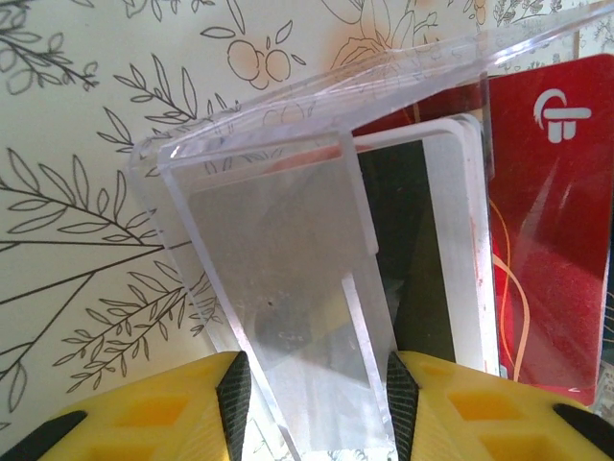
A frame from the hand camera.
[request] Tell me how far it is between the red card seen at (552, 240) and pixel (77, 326).
Options: 0.20 meters | 0.10 meters
[reply] 0.10 meters
[request] Estimate the distance from the camera to the white card seen at (465, 240).
Options: 0.07 meters | 0.10 meters
[reply] 0.07 meters
[request] Distance of the white card seen at (465, 240) relative to pixel (578, 353)?
Options: 0.05 meters | 0.02 meters
[reply] 0.05 meters
[request] How far are pixel (222, 71) and pixel (350, 43) from each other? Roughly is fine.
[reply] 0.05 meters
[request] How much is the distance from pixel (412, 352) to pixel (132, 277)?
Options: 0.10 meters | 0.06 meters
[reply] 0.06 meters
[request] Depth estimate for the red card seen at (552, 240), please.
Options: 0.08 meters | 0.04 meters | 0.02 meters
[reply] 0.08 meters
[request] is pixel (132, 277) further away than 0.036 meters from cam
Options: No | Yes
[reply] Yes
